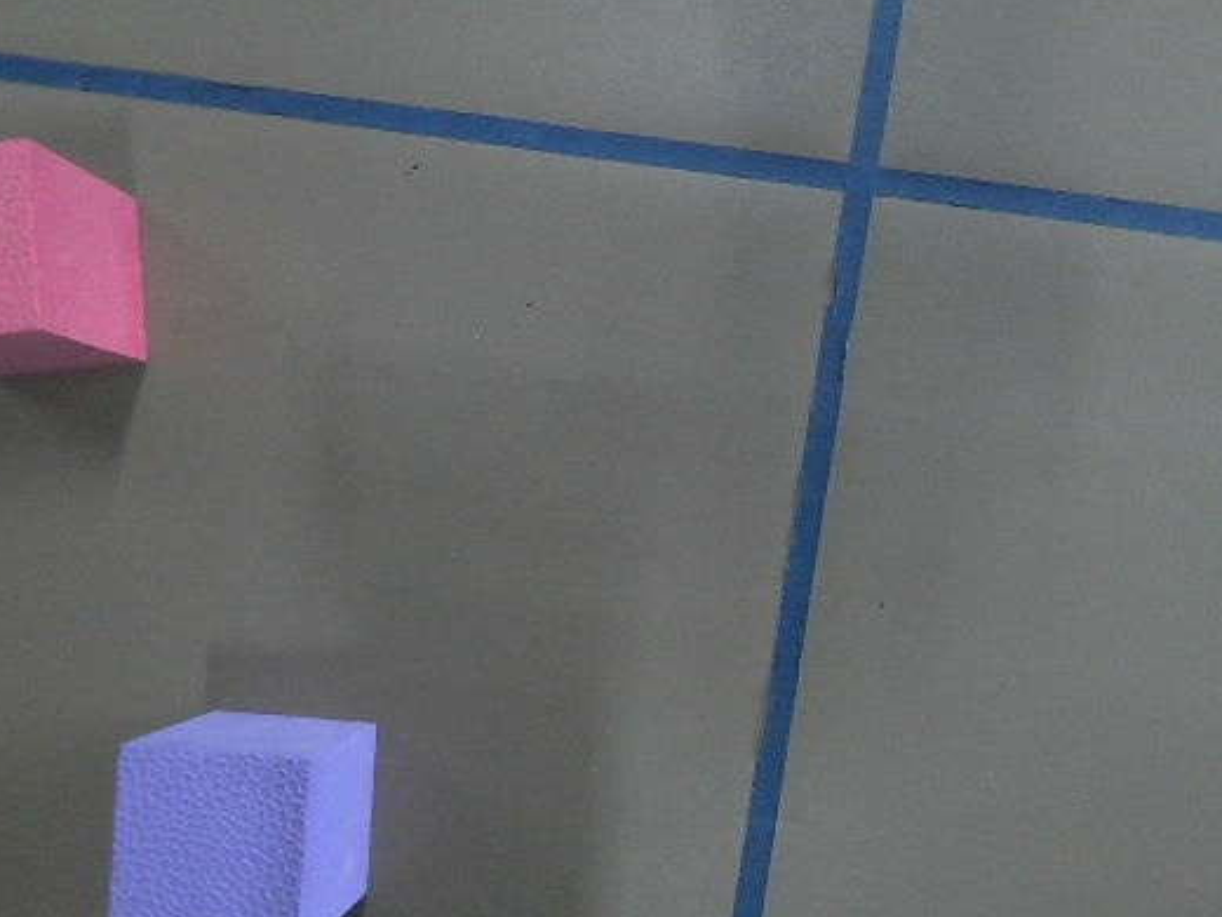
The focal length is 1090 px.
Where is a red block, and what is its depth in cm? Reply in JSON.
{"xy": [24, 255], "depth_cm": 34.0}
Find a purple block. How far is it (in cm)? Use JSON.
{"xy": [240, 833], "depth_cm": 32.9}
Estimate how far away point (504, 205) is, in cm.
38.8
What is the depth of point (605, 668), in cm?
38.5
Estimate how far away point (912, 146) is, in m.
0.381
